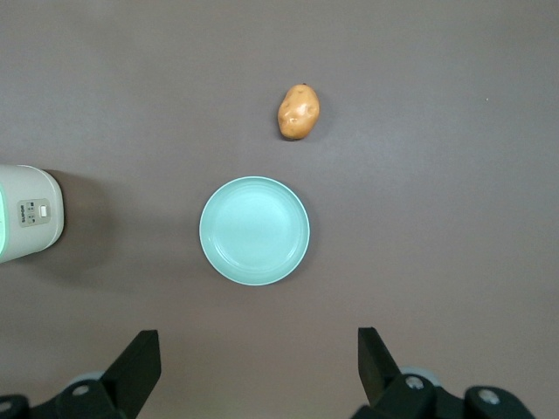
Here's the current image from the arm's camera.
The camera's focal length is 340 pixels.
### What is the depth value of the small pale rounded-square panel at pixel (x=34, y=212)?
About 21.3 inches

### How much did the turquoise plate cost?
Can't tell from the photo.

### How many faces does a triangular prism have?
A triangular prism has five faces.

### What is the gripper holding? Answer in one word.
Nothing

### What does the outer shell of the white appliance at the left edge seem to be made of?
Probably plastic.

